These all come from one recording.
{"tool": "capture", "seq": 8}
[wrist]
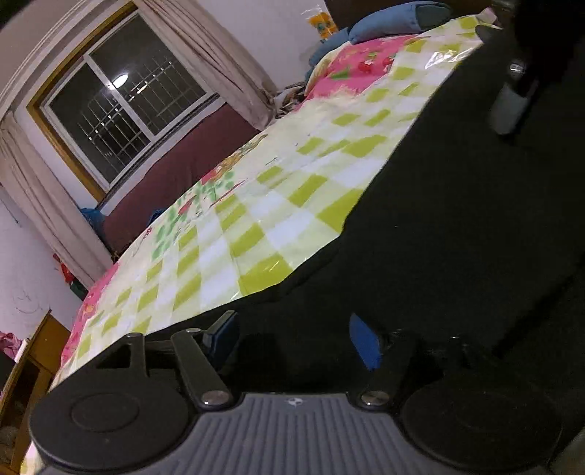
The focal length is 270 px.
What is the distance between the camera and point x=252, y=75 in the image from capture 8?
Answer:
roughly 1.95 m
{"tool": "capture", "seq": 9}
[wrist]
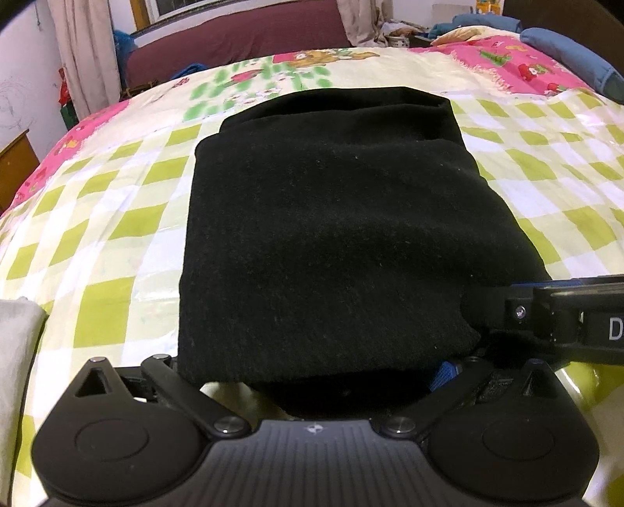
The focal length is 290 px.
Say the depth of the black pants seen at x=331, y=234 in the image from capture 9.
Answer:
roughly 0.12 m
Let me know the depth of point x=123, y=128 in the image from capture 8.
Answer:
roughly 2.24 m
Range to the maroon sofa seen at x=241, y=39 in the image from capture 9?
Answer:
roughly 1.52 m
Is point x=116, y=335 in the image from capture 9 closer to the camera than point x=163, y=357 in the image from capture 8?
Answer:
nope
